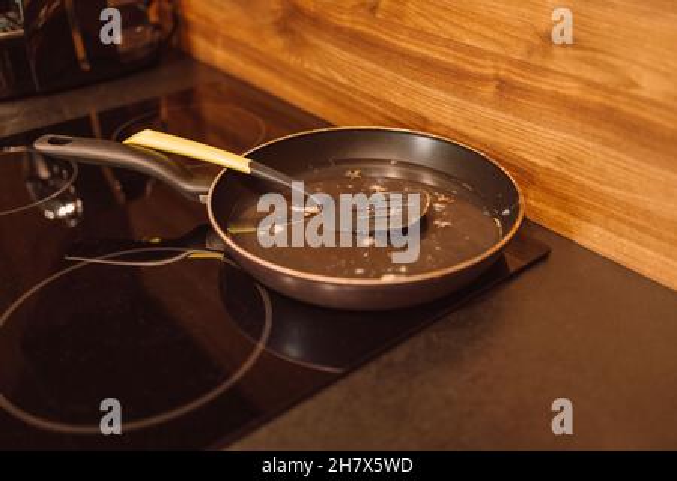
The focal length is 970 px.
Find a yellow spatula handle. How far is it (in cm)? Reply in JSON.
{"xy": [188, 149], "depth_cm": 92.1}
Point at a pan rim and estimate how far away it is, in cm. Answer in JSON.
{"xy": [390, 278], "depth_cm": 77.4}
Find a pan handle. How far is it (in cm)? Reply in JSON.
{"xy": [125, 161], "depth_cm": 91.7}
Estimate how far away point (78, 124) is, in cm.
112.9
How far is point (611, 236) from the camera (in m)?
0.855
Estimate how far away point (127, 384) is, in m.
0.752
